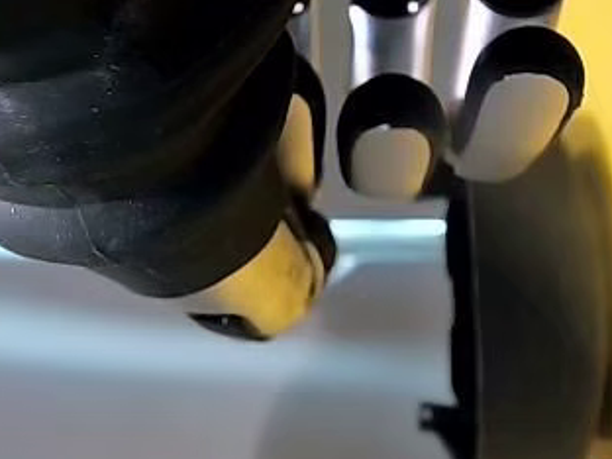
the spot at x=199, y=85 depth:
6 centimetres
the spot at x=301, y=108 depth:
10 centimetres
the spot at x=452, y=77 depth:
13 centimetres
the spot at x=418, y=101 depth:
12 centimetres
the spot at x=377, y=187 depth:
13 centimetres
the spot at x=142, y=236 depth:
8 centimetres
